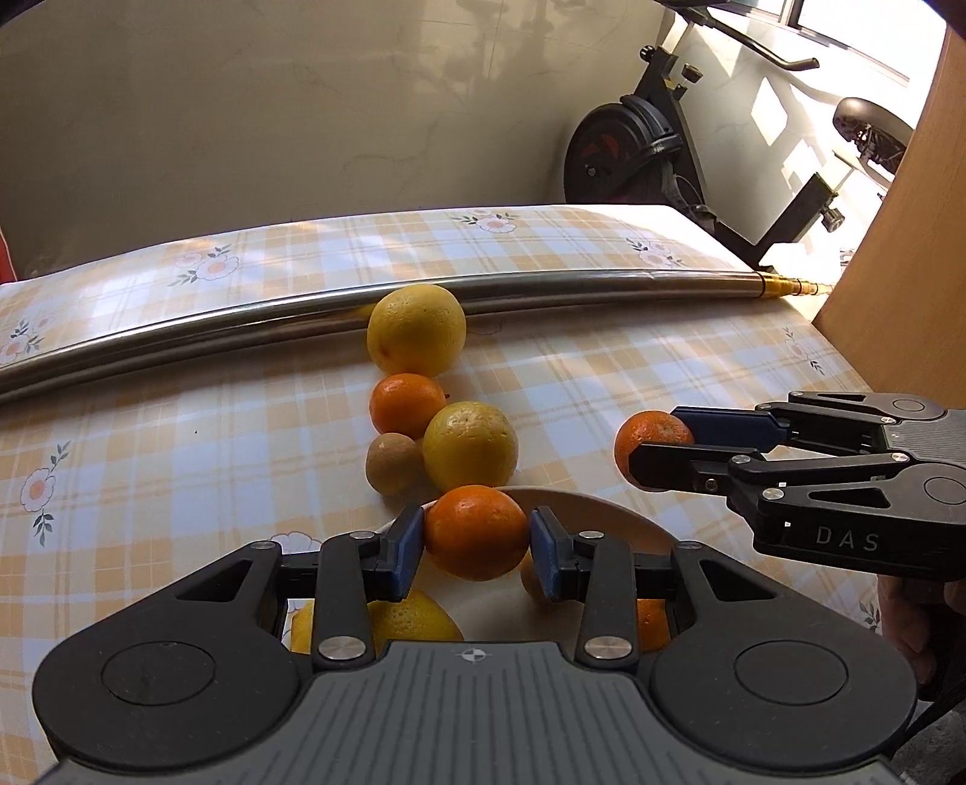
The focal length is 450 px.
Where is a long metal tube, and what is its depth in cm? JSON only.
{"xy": [229, 328], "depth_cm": 25.0}
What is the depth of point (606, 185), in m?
1.158
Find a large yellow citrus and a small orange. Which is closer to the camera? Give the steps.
Large yellow citrus: at (417, 325), depth ~ 23.6 cm
Small orange: at (474, 532), depth ~ 13.3 cm
Depths: 13.3 < 23.6
Answer: small orange
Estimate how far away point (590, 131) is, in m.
1.190
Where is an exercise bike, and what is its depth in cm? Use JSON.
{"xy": [632, 151], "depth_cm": 104.8}
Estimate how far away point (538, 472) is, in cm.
24.2
